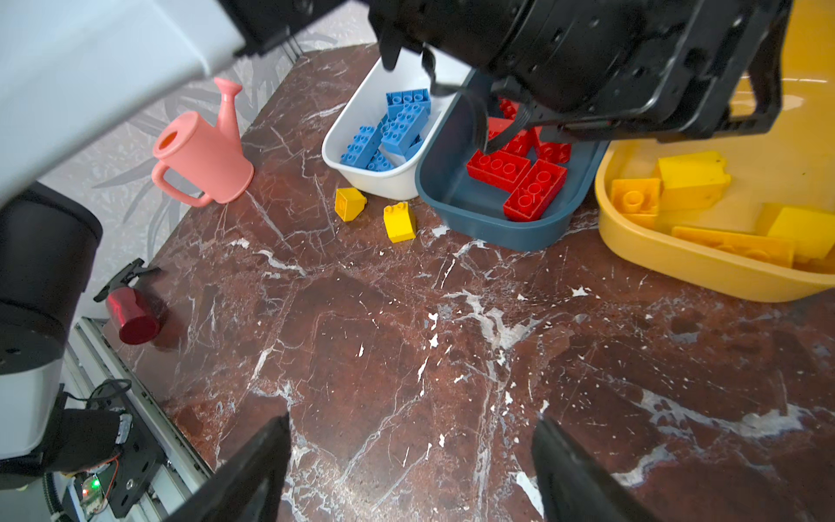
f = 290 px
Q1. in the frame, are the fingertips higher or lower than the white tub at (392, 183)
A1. lower

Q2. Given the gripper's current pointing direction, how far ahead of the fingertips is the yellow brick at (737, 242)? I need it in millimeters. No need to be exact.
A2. 143

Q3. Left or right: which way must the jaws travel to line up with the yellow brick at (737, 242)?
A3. right

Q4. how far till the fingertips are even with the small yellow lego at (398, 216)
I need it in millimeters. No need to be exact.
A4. 272

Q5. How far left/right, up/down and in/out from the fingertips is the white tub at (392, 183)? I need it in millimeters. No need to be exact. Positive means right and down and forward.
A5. (-20, -10, +289)

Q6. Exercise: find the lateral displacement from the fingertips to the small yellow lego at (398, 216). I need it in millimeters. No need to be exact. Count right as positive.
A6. -13

